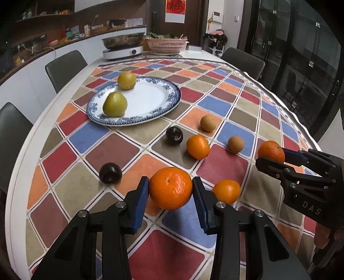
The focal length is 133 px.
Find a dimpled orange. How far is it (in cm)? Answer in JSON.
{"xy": [171, 188], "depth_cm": 10.0}
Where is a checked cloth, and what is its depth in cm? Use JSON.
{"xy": [215, 106], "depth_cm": 27.7}
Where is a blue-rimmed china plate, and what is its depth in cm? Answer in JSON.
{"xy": [163, 106], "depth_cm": 24.7}
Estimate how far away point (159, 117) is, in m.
0.219
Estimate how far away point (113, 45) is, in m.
0.512
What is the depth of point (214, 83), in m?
0.370
